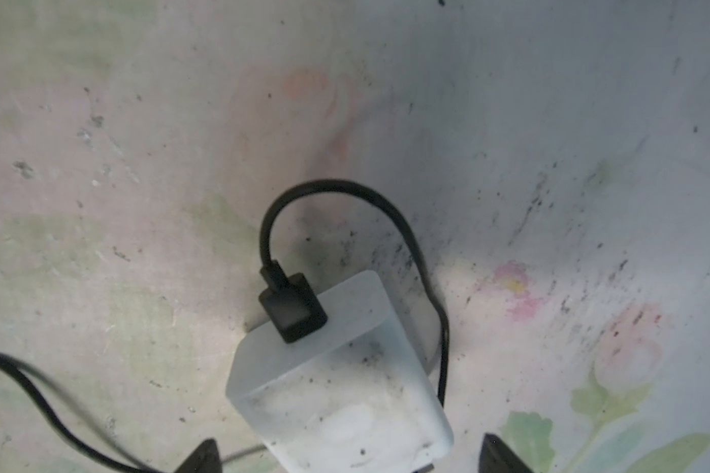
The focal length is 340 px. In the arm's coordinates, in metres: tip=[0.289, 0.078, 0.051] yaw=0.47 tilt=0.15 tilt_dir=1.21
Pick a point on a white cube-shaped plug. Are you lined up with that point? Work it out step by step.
White cube-shaped plug: at (334, 398)
Going straight down, the gripper lands at: (340, 425)
Offset right in the image: about -0.002 m
Offset up in the image: about 0.010 m
Image right, in the arm's axes = (cos(yaw), sin(yaw)) = (cos(0.47), sin(0.47)) = (0.892, 0.453)
Image up, in the arm's axes = (-sin(yaw), cos(yaw)) = (-0.453, 0.892)
Move = offset right * image right + offset up * image up = -0.002 * (0.892, 0.453) + 0.010 * (-0.453, 0.892) = (-0.006, 0.008) m
Target = tip + move = (0.289, 0.078) + (-0.006, 0.008) = (0.283, 0.086) m
Distance to move = sqrt((-0.006)^2 + 0.008^2) = 0.010 m
Lined up (within 0.02 m)? 0.010 < 0.02, so yes
